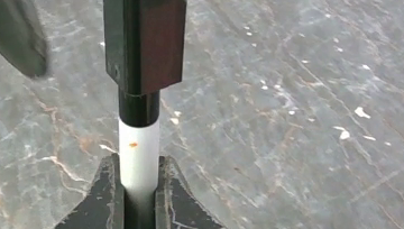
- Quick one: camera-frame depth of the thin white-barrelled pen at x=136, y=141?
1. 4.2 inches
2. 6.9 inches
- 1
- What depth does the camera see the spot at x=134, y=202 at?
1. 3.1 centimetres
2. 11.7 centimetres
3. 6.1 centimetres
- 2
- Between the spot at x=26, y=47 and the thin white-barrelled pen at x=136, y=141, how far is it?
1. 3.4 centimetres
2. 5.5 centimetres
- 2
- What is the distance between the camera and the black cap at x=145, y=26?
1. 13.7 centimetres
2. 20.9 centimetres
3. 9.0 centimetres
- 3
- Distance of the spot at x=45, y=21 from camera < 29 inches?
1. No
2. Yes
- 2
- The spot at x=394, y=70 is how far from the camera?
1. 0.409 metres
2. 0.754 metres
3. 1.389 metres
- 1
